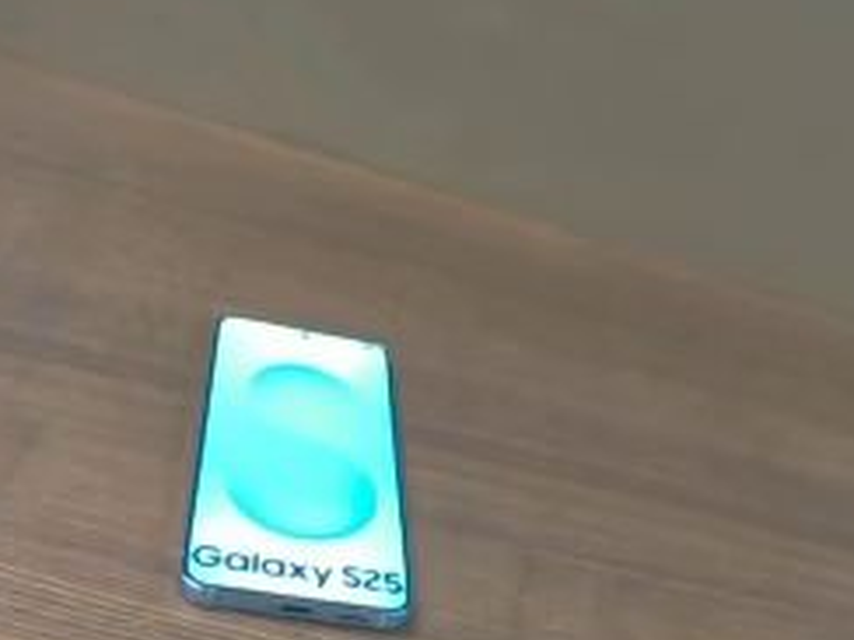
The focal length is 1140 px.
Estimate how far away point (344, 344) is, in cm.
44.2
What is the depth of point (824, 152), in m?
0.615
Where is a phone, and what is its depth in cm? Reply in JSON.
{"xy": [295, 550], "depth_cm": 33.9}
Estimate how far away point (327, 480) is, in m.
0.372
